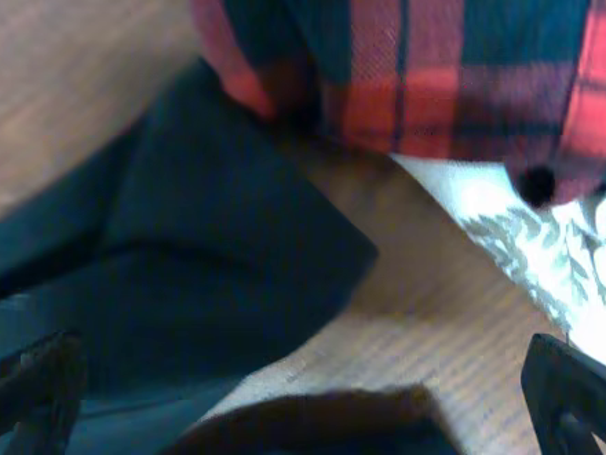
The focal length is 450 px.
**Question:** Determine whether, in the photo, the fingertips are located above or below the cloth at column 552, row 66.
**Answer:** below

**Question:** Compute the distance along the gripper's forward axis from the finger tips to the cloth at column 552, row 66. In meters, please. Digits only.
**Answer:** 0.026

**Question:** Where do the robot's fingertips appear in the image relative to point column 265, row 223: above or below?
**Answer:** below

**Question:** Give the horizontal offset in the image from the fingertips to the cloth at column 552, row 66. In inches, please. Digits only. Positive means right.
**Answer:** +2.1

